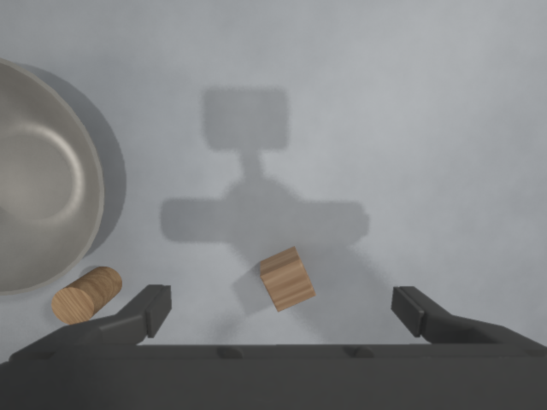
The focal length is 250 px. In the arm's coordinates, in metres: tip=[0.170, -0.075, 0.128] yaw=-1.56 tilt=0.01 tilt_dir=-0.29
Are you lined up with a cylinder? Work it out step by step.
Cylinder: at (86, 295)
Going straight down, the gripper lands at: (273, 232)
Offset right in the image ≈ -0.138 m
Offset up in the image ≈ -0.039 m
Image right, in the arm's axes = (cos(yaw), sin(yaw)) = (cos(-1.56), sin(-1.56)) = (0.011, -1.000)
Image up, in the arm's axes = (-sin(yaw), cos(yaw)) = (1.000, 0.011)
Move = offset right · image right + offset up · image up = -0.138 · (0.011, -1.000) + (-0.039) · (1.000, 0.011) = (-0.041, 0.138) m
New position = tip + move = (0.170, -0.075) + (-0.041, 0.138) = (0.129, 0.063) m
Length of the move = √((-0.041)² + 0.138²) = 0.144 m
Lined up (within 0.02 m)? 0.144 ≥ 0.02, so no
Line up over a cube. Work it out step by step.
Cube: at (285, 279)
Going straight down, the gripper lands at: (273, 232)
Offset right in the image ≈ 0.009 m
Offset up in the image ≈ -0.028 m
Image right, in the arm's axes = (cos(yaw), sin(yaw)) = (cos(-1.56), sin(-1.56)) = (0.011, -1.000)
Image up, in the arm's axes = (-sin(yaw), cos(yaw)) = (1.000, 0.011)
Move = offset right · image right + offset up · image up = 0.009 · (0.011, -1.000) + (-0.028) · (1.000, 0.011) = (-0.028, -0.009) m
New position = tip + move = (0.170, -0.075) + (-0.028, -0.009) = (0.142, -0.084) m
Length of the move = √((-0.028)² + (-0.009)²) = 0.029 m
Lined up already (within 0.02 m)? 0.029 ≥ 0.02, so no
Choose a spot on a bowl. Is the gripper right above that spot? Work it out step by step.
Bowl: at (44, 184)
Going straight down, the gripper lands at: (273, 232)
Offset right in the image ≈ -0.188 m
Offset up in the image ≈ 0.039 m
Image right, in the arm's axes = (cos(yaw), sin(yaw)) = (cos(-1.56), sin(-1.56)) = (0.011, -1.000)
Image up, in the arm's axes = (-sin(yaw), cos(yaw)) = (1.000, 0.011)
Move = offset right · image right + offset up · image up = -0.188 · (0.011, -1.000) + 0.039 · (1.000, 0.011) = (0.037, 0.188) m
New position = tip + move = (0.170, -0.075) + (0.037, 0.188) = (0.207, 0.113) m
Length of the move = √(0.037² + 0.188²) = 0.192 m
Lined up (within 0.02 m)? 0.192 ≥ 0.02, so no
